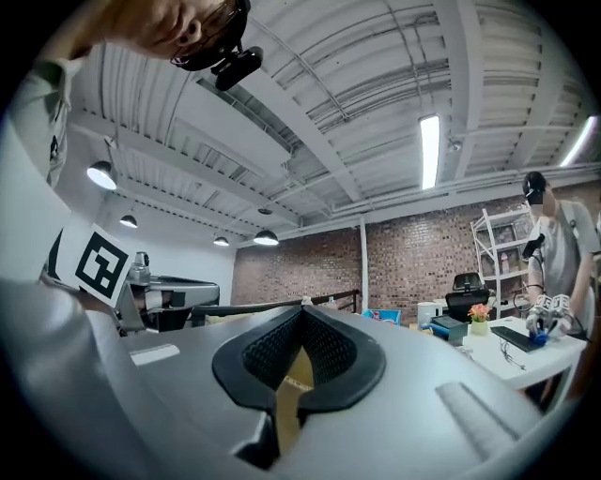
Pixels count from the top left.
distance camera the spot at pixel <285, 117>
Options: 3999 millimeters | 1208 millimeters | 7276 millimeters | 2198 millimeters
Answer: 1208 millimeters
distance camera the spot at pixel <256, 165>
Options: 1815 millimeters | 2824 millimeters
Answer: 1815 millimeters
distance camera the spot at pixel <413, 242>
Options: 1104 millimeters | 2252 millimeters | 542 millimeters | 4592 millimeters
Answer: 2252 millimeters
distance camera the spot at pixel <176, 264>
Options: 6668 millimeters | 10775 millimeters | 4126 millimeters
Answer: 4126 millimeters
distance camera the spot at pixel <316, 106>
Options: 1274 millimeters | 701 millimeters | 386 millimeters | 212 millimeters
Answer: 1274 millimeters
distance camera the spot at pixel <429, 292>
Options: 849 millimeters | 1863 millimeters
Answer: 1863 millimeters
